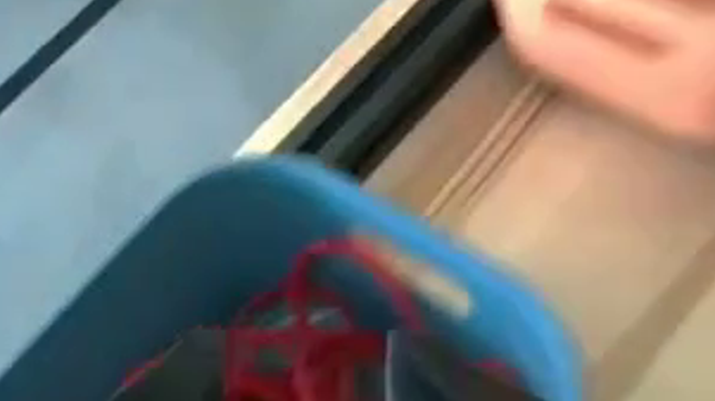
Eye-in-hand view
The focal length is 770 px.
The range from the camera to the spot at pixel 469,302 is 6.4 in.
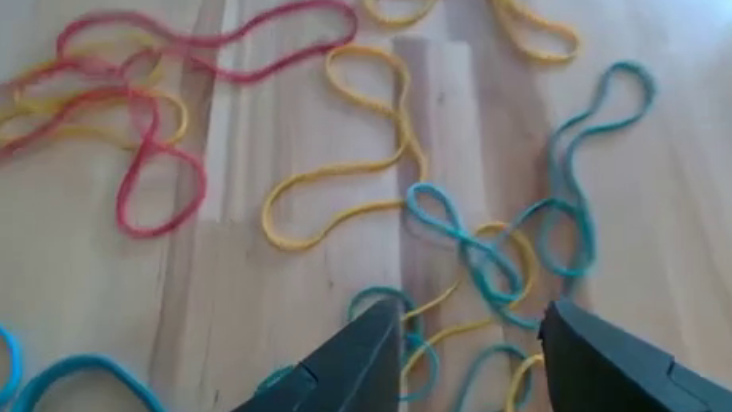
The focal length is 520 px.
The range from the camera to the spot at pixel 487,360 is 8.3 in.
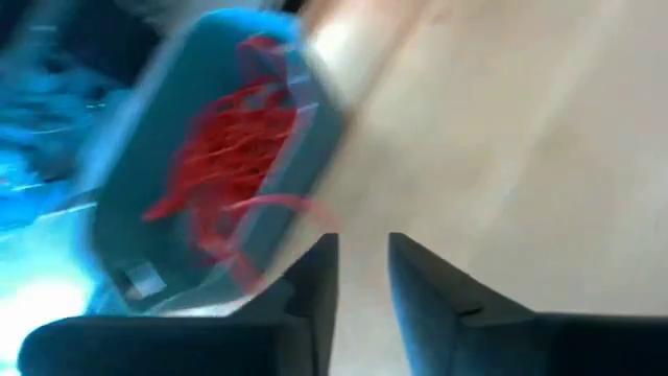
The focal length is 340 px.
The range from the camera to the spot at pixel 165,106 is 7.9 in.
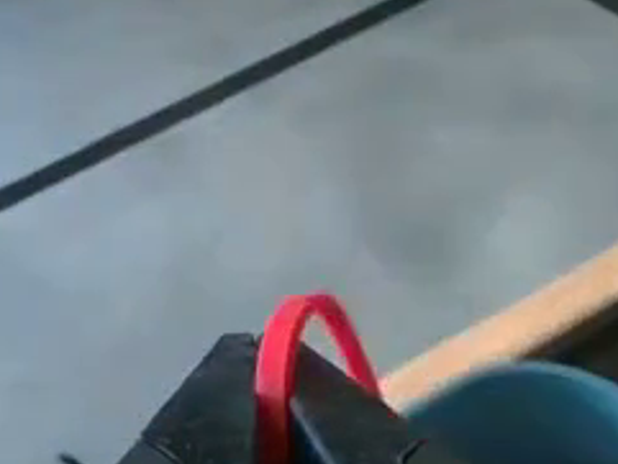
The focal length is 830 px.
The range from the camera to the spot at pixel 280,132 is 66.3 in.
